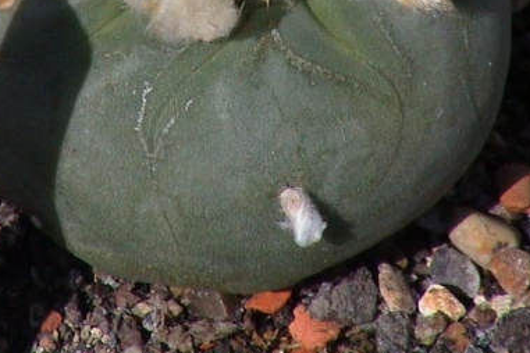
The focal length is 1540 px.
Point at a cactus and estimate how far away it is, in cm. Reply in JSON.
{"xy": [223, 103], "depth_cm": 19.4}
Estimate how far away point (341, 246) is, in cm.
21.0
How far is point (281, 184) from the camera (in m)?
0.197
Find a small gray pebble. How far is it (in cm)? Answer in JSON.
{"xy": [347, 299], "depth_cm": 23.9}
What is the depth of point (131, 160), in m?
0.198
